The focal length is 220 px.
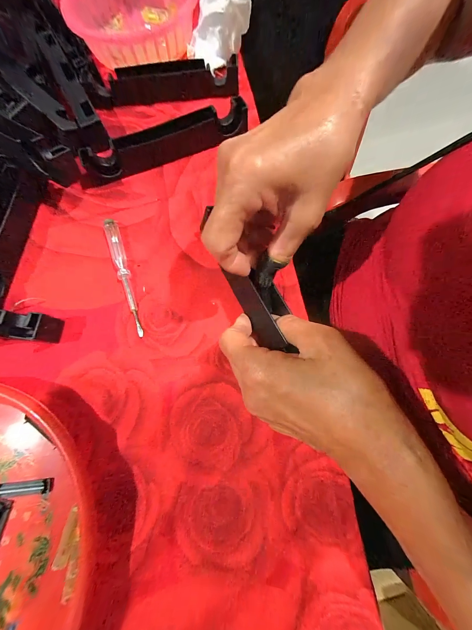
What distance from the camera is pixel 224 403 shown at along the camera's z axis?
0.205m

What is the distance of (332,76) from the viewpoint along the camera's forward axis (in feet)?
0.458

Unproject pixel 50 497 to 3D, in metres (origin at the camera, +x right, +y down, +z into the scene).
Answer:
(-0.155, 0.152, 0.187)

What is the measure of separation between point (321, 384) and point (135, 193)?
0.945 feet

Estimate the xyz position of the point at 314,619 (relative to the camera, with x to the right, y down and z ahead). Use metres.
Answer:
(0.058, 0.224, 0.165)

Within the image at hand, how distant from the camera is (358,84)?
135 millimetres

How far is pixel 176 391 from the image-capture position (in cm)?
20.9

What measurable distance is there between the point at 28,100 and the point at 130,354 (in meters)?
0.309

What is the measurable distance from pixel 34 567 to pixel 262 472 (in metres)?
0.192

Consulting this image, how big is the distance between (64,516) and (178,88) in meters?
0.480

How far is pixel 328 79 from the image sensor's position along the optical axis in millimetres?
139

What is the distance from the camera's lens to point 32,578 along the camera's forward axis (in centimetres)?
17.4

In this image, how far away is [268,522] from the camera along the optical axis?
0.184 m

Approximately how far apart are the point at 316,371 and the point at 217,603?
193mm

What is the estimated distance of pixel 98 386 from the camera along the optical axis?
0.212 m

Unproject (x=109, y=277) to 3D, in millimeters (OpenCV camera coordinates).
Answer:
(-136, -40, 243)

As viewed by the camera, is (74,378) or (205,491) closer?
(205,491)

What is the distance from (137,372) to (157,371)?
1.9cm

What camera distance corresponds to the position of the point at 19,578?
0.570 feet

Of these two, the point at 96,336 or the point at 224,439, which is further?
the point at 96,336

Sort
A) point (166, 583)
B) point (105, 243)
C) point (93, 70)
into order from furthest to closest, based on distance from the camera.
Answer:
point (93, 70) > point (105, 243) > point (166, 583)

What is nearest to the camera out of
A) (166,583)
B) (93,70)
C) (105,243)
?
(166,583)

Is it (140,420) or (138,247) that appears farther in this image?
(138,247)
